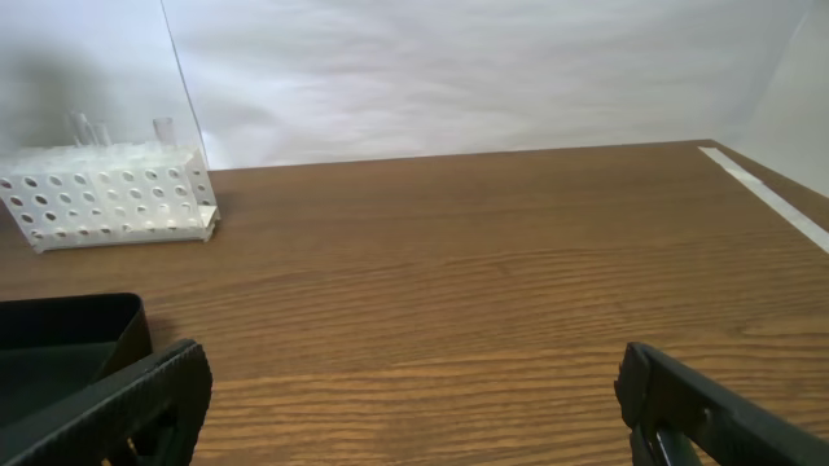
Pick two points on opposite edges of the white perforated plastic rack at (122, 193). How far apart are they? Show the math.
Actual size ≈ 10.1 cm
Edges: (105, 146), (112, 243)
Apparent size = sqrt((112 - 105)^2 + (243 - 146)^2) = 97 px
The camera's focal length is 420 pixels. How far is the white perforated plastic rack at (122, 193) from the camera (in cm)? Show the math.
Depth = focal length * actual size / apparent size = 420 * 10.1 / 97 = 43.7 cm
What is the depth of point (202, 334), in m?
0.337
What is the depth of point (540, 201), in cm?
51.3
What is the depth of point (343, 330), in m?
0.339
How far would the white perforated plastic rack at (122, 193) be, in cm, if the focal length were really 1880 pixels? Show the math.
Depth = focal length * actual size / apparent size = 1880 * 10.1 / 97 = 195.8 cm
